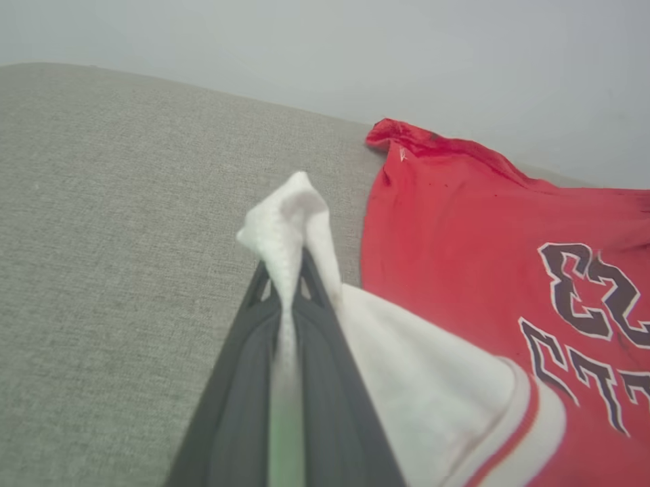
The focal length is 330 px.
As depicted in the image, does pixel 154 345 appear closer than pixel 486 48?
Yes

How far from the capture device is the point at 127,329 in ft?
0.479

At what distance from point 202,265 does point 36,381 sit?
87 mm

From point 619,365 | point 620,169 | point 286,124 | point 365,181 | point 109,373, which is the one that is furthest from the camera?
point 620,169

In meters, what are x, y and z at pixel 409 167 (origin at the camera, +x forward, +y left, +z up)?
(0.299, -0.074, 0.068)

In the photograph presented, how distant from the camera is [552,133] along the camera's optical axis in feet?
1.998

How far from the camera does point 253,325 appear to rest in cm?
6.9

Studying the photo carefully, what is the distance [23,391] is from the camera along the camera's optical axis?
119 mm

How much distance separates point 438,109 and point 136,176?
0.516 meters

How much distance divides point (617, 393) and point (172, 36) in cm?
64.1

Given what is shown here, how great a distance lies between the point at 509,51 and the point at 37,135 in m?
0.620

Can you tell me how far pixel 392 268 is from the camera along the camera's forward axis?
0.693 feet

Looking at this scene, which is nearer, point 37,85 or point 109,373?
point 109,373

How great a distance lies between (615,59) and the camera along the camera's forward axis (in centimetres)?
52.6

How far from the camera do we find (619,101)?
0.571m

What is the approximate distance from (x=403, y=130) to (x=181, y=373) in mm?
300

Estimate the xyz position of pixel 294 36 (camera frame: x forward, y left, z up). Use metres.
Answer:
(0.489, 0.047, 0.317)

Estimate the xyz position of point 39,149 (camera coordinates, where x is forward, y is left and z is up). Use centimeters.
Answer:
(21.2, 20.3, 6.7)

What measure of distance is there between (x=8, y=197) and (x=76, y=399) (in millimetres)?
137

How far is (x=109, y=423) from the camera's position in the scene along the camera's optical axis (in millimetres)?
122

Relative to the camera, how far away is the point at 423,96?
0.557m

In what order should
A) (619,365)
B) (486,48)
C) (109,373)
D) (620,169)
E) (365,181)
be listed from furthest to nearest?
1. (620,169)
2. (486,48)
3. (365,181)
4. (619,365)
5. (109,373)
